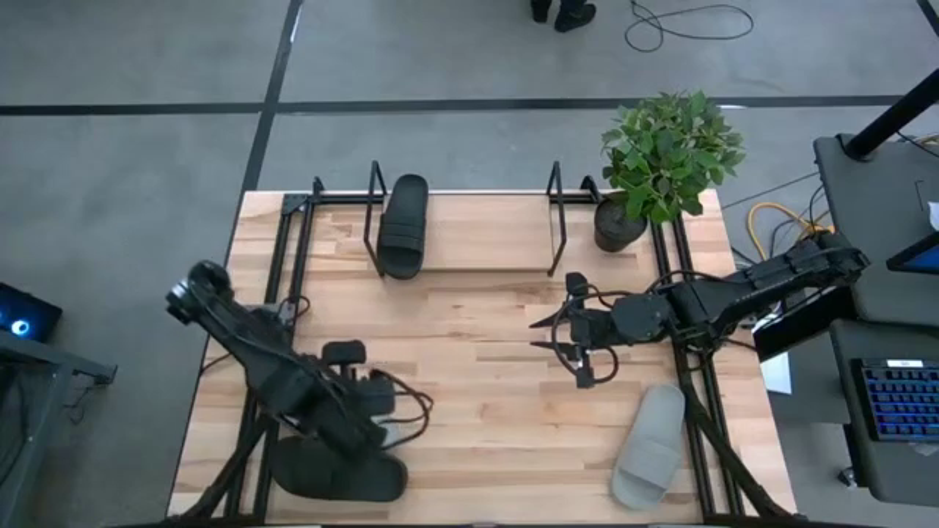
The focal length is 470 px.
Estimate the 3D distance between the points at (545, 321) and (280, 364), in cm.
42.0
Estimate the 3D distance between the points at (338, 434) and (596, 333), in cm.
38.3
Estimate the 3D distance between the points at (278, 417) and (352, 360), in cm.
18.5
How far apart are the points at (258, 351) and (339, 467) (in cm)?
21.6
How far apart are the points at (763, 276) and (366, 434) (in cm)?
59.1
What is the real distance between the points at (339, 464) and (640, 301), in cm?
47.3
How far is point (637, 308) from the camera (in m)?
0.638
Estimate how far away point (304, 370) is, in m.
0.528
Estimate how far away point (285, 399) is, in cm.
51.8
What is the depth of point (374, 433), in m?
0.565
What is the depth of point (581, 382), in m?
0.713
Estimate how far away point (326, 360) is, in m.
0.714
